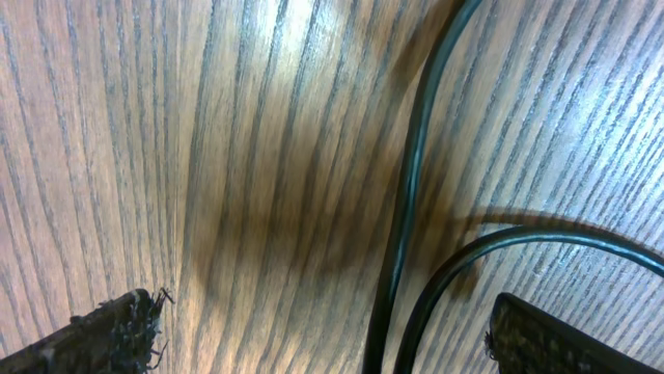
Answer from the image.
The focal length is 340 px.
How far off is the spot at [138, 58] from whoever took this picture? Reply in plain English.

The camera sees the spot at [138, 58] at a depth of 0.09 m.

From the camera, how far is the spot at [337, 353]? Reply in plain English.

Along the camera's viewing axis, the spot at [337, 353] is 0.13 m out.

If I'm looking through this camera, how far away is the spot at [595, 201]? Reply in plain English.

In this image, the depth of the spot at [595, 201] is roughly 0.09 m.

What distance separates the spot at [348, 356] from the camera? Reply in plain English.

The camera sees the spot at [348, 356] at a depth of 0.13 m.

